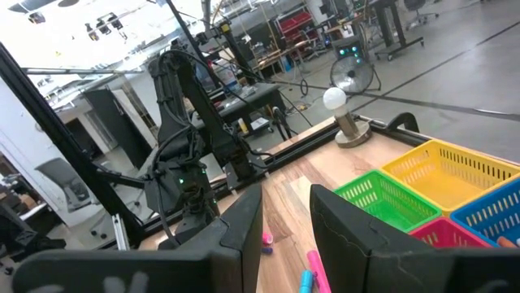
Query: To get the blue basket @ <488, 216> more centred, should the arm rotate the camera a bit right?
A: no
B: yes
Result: B
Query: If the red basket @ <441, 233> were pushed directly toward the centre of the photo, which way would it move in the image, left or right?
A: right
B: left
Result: B
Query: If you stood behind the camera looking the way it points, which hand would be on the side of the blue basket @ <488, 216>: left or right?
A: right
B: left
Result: A
